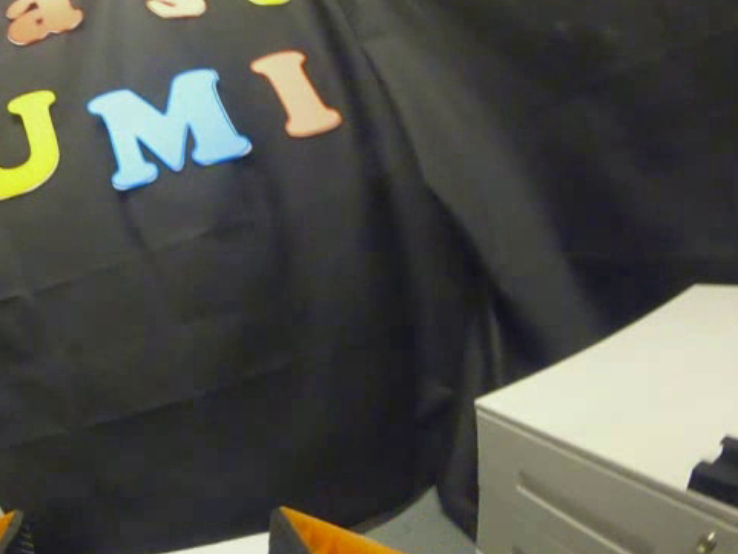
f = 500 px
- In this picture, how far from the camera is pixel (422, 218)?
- 51.9 in
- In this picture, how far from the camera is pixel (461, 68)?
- 44.9 in
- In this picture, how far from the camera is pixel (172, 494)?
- 40.3 in
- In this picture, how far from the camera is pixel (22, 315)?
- 36.4 in
